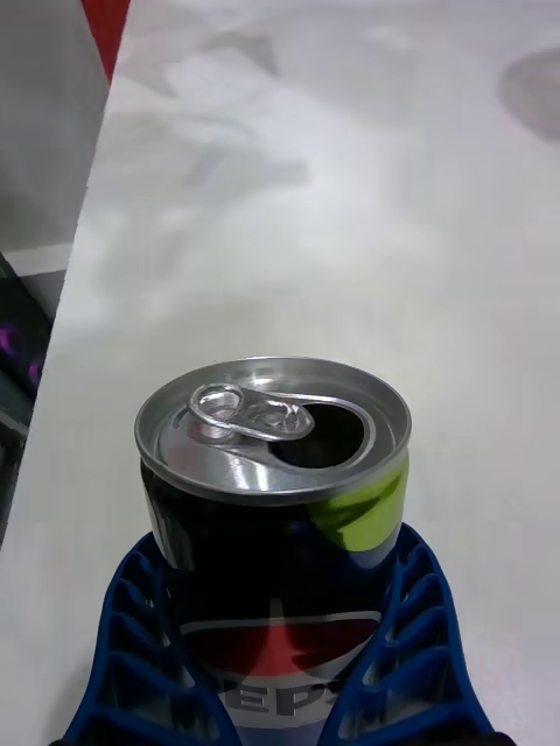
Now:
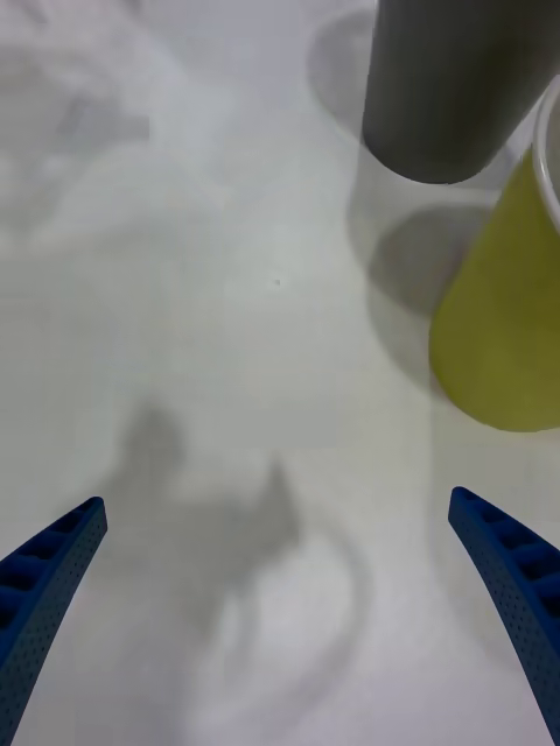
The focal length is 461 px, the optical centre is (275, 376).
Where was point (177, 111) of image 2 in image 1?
[342, 154]
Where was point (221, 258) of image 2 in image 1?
[450, 324]
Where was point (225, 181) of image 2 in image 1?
[428, 223]
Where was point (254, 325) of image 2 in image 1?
[545, 435]
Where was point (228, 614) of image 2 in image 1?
out of view
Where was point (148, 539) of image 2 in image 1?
out of view
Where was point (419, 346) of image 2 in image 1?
out of view
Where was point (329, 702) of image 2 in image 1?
out of view
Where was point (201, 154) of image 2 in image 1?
[384, 195]
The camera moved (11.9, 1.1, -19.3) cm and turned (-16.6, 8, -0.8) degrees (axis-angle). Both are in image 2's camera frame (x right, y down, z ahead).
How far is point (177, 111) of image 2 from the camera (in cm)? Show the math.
Match in image 1: (342, 154)
Lens distortion: small
With the camera's turn undone = (342, 154) rotated by (16.6, -8, 0.8) degrees = (289, -38)
Disparity in y = -38 - 111 = -149 px
Pixels from centre = -38 - 376 = -414 px
Depth = (focal length × move down - pixels from centre × move ahead) / disparity = (461 × 1.1 - (-414) × (-19.3)) / (-149) = (507.1 - 7990.2) / (-149) = -7483.1 / (-149) = 50.2 cm
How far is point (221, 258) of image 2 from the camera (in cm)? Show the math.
Match in image 1: (450, 324)
Lens distortion: small
With the camera's turn undone = (450, 324) rotated by (16.6, -8, 0.8) degrees = (391, 188)
Disparity in x = 391 - 221 = 170 px
Pixels from centre = 391 - 275 = 116 px
Depth = (focal length × move right - pixels from centre × move ahead) / disparity = (461 × 11.9 - 116 × (-19.3)) / 170 = (5485.9 - (-2238.8)) / 170 = 7724.7 / 170 = 45.4 cm
